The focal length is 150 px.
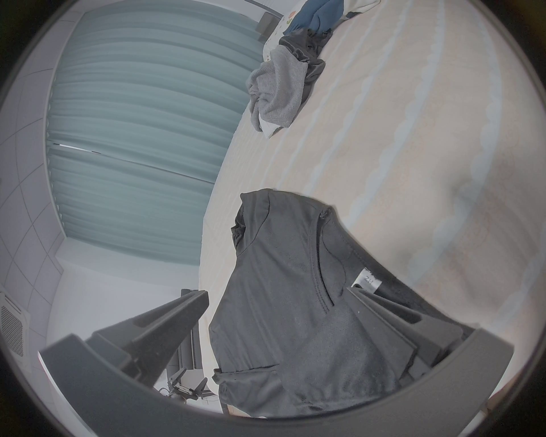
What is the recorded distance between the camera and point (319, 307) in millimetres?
138

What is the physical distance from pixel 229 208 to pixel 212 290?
1.149 ft

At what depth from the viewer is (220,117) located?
1170 mm

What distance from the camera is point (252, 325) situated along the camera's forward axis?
0.23 meters

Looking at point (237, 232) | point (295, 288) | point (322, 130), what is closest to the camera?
point (295, 288)

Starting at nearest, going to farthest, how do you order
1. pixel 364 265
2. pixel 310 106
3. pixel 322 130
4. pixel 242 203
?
pixel 364 265 → pixel 322 130 → pixel 310 106 → pixel 242 203

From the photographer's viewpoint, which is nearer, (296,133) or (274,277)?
(274,277)

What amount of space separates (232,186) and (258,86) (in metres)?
0.41

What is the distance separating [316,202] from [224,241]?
0.42 m

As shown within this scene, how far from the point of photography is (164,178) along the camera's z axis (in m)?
1.35

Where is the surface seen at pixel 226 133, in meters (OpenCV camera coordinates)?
(-0.444, -0.829, 1.277)

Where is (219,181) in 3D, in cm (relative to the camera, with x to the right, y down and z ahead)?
(-38.9, -27.0, 102.9)

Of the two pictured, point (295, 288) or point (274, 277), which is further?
point (274, 277)

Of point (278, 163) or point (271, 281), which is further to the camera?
point (278, 163)

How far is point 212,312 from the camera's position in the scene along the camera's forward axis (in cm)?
52.7

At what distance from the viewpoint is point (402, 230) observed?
93 millimetres

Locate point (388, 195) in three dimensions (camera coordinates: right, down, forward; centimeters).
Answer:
(10.2, -2.0, 10.8)

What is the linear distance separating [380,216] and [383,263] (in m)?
0.04

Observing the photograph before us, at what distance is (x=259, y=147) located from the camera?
0.42m

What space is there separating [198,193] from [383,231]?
1.78 metres

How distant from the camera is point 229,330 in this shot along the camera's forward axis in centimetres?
31.7

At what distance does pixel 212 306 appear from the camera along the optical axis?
0.54 m

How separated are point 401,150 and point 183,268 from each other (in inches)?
110.30
